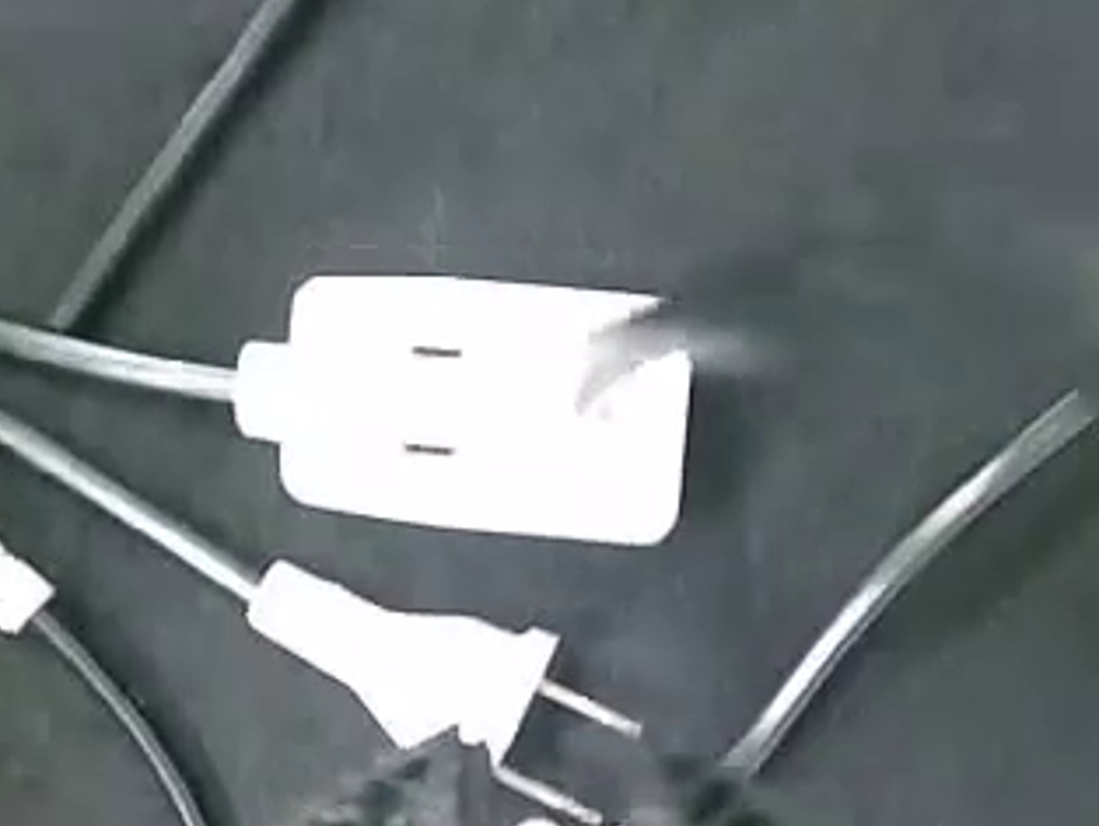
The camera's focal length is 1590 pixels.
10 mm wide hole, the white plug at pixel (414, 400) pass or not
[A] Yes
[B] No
B
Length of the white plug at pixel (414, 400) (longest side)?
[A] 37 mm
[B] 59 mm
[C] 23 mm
B
